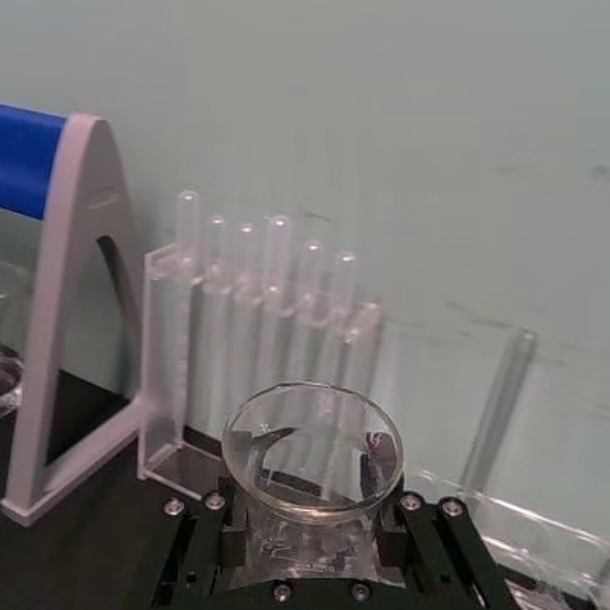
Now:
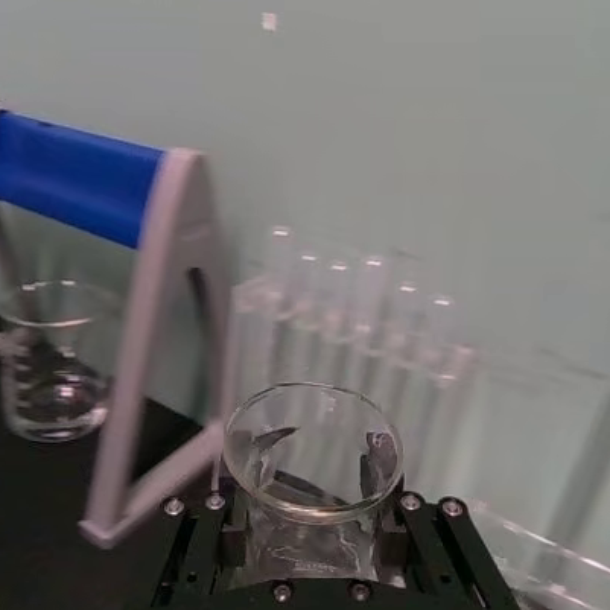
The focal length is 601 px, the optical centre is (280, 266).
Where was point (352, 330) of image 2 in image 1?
[263, 292]
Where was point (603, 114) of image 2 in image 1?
[493, 70]
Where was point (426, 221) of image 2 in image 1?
[334, 182]
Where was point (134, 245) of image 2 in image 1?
[41, 216]
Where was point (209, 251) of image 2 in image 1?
[117, 219]
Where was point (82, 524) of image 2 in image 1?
[3, 502]
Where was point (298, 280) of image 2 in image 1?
[210, 245]
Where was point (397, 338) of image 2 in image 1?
[307, 297]
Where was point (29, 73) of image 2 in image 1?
out of view
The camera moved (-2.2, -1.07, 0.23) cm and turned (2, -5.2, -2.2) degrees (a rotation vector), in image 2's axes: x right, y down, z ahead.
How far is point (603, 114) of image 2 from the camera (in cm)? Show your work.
Match in image 1: (493, 70)
Lens distortion: small
Corrected for the turn = (493, 70) rotated by (-2, 5.2, 2.2) degrees = (561, 96)
Parallax in x = 561 - 603 = -42 px
Pixels from centre = 561 - 280 = 281 px
Depth = (focal length * move right - pixels from centre * move ahead) / parallax = (601 * (-2.2) - 281 * 0.23) / (-42) = (-1322.2 - 64.63) / (-42) = -1386.83 / (-42) = 33.0 cm
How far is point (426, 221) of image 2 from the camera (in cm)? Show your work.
Match in image 1: (334, 182)
Lens distortion: small
Corrected for the turn = (334, 182) rotated by (-2, 5.2, 2.2) degrees = (392, 206)
Parallax in x = 392 - 426 = -34 px
Pixels from centre = 392 - 280 = 112 px
Depth = (focal length * move right - pixels from centre * move ahead) / parallax = (601 * (-2.2) - 112 * 0.23) / (-34) = (-1322.2 - 25.76) / (-34) = -1347.96 / (-34) = 39.6 cm
